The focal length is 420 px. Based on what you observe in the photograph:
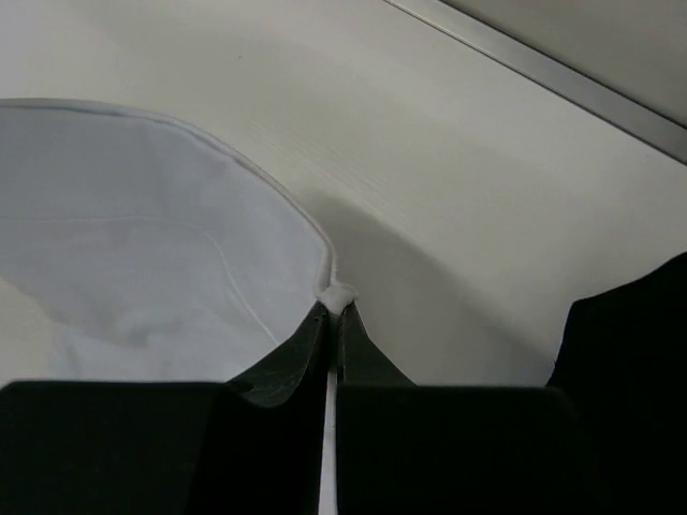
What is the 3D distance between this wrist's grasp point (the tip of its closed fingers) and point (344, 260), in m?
0.193

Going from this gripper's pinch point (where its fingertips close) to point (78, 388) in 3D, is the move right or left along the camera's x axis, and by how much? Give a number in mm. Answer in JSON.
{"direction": "left", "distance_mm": 16}

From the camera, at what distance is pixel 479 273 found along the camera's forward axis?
1.055ft

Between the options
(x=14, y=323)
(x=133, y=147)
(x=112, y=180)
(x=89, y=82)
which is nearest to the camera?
(x=133, y=147)

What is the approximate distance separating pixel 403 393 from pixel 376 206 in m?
0.310

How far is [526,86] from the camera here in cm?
32.3

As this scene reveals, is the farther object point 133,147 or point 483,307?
point 483,307

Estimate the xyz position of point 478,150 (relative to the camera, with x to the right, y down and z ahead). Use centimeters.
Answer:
(9.7, -8.1, 32.7)

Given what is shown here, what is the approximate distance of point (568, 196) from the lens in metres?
0.313

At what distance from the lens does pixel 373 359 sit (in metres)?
0.091

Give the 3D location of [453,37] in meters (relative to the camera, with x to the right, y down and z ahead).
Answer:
(0.081, -0.176, 0.338)

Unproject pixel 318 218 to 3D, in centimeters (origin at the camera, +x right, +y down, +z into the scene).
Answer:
(-2.9, -3.0, 34.8)

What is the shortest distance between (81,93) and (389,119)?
11.70 inches

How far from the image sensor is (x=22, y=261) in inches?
12.85

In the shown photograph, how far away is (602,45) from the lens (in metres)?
0.289

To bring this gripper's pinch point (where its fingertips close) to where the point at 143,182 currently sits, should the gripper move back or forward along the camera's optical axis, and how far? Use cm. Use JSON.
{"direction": "forward", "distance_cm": 10.2}

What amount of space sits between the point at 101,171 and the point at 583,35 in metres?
0.332

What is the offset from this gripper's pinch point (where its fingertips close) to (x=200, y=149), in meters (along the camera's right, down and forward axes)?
(-0.078, -0.077, 0.081)

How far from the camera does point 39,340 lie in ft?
1.139

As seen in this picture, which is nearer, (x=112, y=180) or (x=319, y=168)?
(x=112, y=180)

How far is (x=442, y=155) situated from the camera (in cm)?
33.2

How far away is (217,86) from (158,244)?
164mm

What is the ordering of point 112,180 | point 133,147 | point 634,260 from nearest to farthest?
point 133,147 → point 112,180 → point 634,260

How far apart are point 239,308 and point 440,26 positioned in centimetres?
27.3

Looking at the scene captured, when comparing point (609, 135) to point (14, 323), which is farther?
point (14, 323)

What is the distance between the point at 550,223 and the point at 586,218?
1.02 inches

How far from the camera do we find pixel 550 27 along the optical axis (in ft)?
0.999
